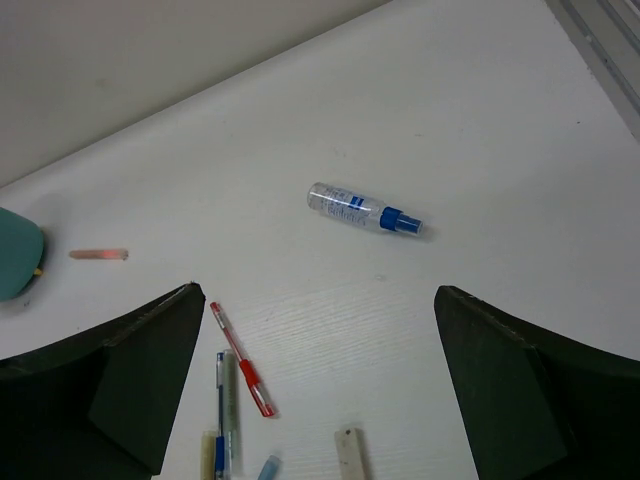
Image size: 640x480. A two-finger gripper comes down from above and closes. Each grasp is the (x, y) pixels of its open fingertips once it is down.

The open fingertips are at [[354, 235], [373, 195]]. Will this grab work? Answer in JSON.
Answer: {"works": true}

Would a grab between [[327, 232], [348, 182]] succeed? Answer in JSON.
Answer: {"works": true}

